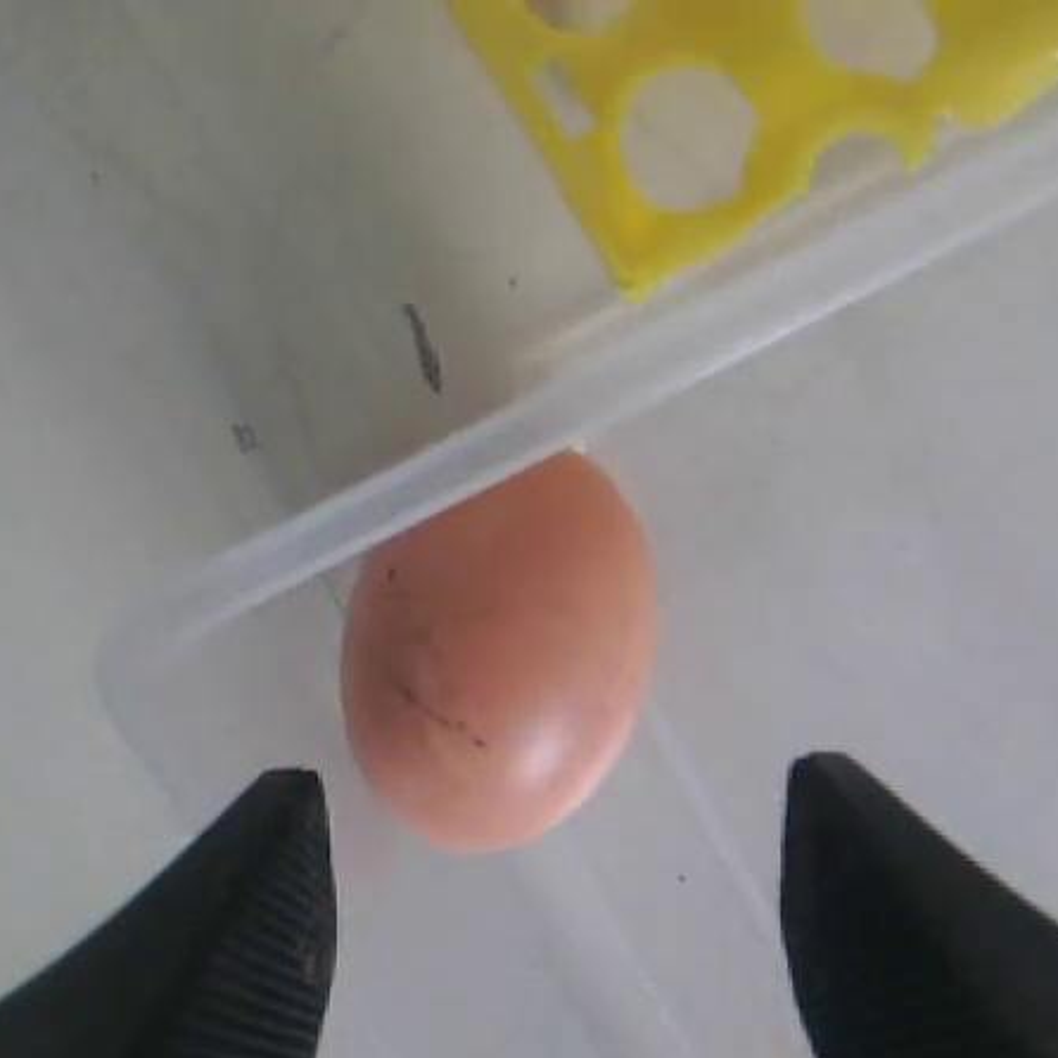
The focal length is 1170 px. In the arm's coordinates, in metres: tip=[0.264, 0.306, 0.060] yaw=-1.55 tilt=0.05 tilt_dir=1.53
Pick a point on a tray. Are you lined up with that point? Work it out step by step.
Tray: pixel (617, 214)
Spot straight below the gripper: (559, 730)
Error right in the image ≈ 0.005 m
Error up in the image ≈ 0.060 m
Image right, in the arm's axes = (cos(yaw), sin(yaw)) = (cos(-1.55), sin(-1.55)) = (0.021, -1.000)
Image up, in the arm's axes = (-sin(yaw), cos(yaw)) = (1.000, 0.021)
Move = error right · image right + error up · image up = 0.005 · (0.021, -1.000) + 0.060 · (1.000, 0.021) = (0.060, -0.004) m
Goal = tip + move = (0.264, 0.306) + (0.060, -0.004) = (0.324, 0.302) m
Distance to move = √(0.060² + (-0.004)²) = 0.060 m
Lined up (within 0.02 m)? 0.060 ≥ 0.02, so no
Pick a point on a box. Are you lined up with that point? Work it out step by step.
Box: pixel (423, 487)
Spot straight below the gripper: (559, 730)
Error right in the image ≈ -0.022 m
Error up in the image ≈ 0.014 m
Image right, in the arm's axes = (cos(yaw), sin(yaw)) = (cos(-1.55), sin(-1.55)) = (0.021, -1.000)
Image up, in the arm's axes = (-sin(yaw), cos(yaw)) = (1.000, 0.021)
Move = error right · image right + error up · image up = -0.022 · (0.021, -1.000) + 0.014 · (1.000, 0.021) = (0.014, 0.022) m
Goal = tip + move = (0.264, 0.306) + (0.014, 0.022) = (0.278, 0.328) m
Distance to move = √(0.014² + 0.022²) = 0.026 m
Lined up (within 0.02 m)? 0.026 ≥ 0.02, so no
